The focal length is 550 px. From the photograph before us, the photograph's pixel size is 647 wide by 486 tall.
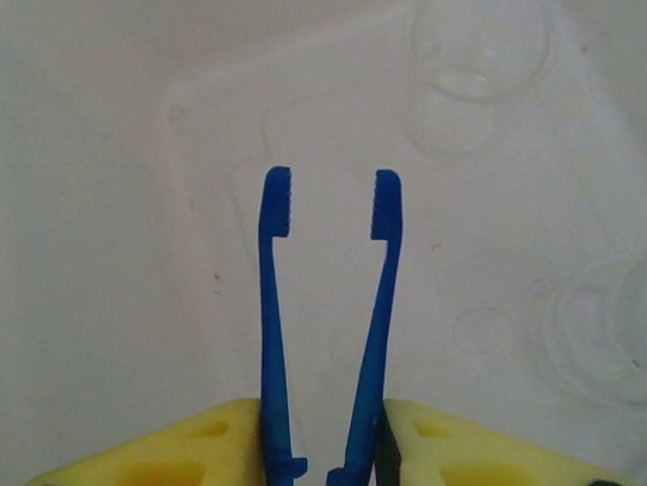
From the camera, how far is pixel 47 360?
0.542 ft

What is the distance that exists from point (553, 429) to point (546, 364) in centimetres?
2.3

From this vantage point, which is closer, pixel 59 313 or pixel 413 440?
pixel 413 440

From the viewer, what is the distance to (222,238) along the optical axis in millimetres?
233

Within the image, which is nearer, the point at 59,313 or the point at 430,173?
the point at 59,313

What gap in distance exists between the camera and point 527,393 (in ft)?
0.684

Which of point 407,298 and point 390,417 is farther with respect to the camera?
point 407,298

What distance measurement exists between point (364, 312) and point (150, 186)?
105 mm

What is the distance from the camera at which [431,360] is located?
21.4cm

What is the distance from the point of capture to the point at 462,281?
22.0 centimetres

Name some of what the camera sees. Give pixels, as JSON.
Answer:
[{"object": "tweezers", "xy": [278, 201]}]

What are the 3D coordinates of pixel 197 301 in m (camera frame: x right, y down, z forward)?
(-0.052, 0.024, 0.228)

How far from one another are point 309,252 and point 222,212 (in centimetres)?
4.2

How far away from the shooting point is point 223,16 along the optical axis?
223 millimetres

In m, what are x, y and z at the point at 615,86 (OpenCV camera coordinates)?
(0.124, -0.067, 0.233)

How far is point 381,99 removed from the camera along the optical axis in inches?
9.49

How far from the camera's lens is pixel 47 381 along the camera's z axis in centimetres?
16.4

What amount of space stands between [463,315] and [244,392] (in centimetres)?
9.1
